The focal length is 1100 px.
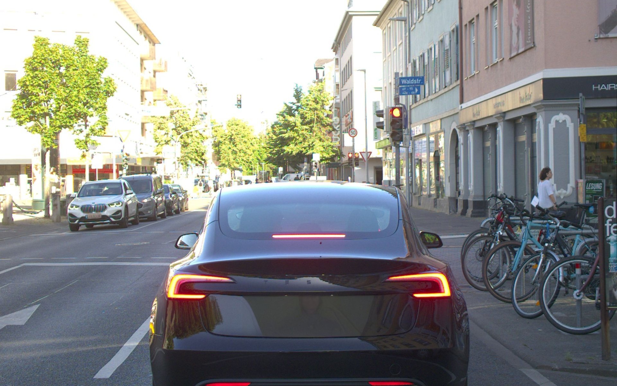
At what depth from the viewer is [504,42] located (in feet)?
112

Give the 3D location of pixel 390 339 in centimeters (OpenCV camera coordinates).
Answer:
(44, 78, 579)

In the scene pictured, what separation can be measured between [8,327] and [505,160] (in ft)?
84.6

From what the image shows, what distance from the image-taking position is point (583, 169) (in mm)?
27002

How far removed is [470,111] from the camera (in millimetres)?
39700

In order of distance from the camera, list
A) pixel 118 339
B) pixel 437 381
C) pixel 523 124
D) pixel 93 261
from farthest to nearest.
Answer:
pixel 523 124 → pixel 93 261 → pixel 118 339 → pixel 437 381

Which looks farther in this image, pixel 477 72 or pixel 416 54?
pixel 416 54

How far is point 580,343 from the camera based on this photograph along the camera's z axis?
31.9ft

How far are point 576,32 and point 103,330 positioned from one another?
19120mm

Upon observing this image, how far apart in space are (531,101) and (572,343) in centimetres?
2058

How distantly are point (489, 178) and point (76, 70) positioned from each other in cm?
2409

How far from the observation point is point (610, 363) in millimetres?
8572

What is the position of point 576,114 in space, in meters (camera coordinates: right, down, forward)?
(6.63, -1.81, 27.05)

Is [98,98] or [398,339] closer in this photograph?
[398,339]

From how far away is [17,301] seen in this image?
44.7 feet

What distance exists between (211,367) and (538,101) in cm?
2420

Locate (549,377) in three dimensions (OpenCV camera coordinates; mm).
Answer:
(1838, 1411, 8318)

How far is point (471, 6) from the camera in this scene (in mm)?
39324

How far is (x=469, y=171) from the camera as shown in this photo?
129 ft

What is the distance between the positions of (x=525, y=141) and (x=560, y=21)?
584cm

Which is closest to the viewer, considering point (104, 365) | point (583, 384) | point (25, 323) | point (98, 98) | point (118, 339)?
point (583, 384)

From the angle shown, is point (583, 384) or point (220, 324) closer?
point (220, 324)

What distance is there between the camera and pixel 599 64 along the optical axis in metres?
26.9
